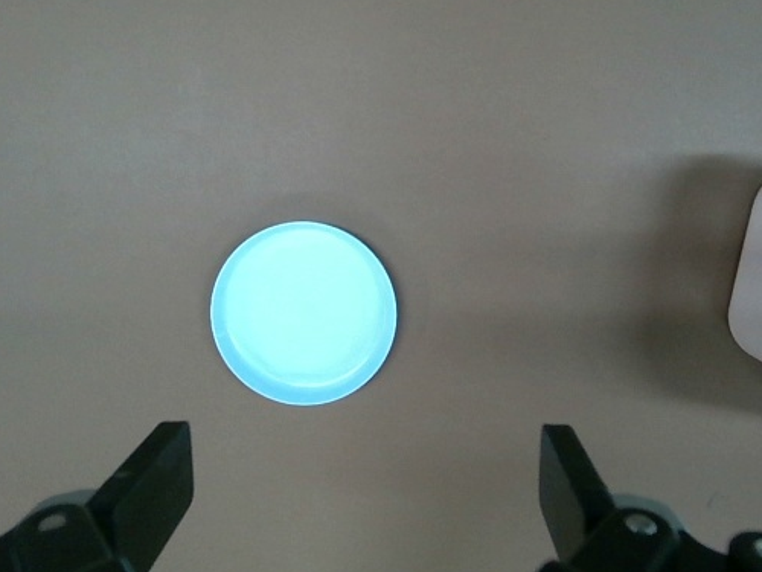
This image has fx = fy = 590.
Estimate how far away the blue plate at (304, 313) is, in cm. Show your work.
True size ≈ 18.8 cm
Endpoints: (211, 313), (397, 313)
Size in pixels = 397 - 211 = 186 px
Distance = focal length * true size / size in pixels = 590 * 18.8 / 186 = 59.6 cm
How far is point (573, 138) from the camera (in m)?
0.595
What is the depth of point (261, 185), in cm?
59.9
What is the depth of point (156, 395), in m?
0.614
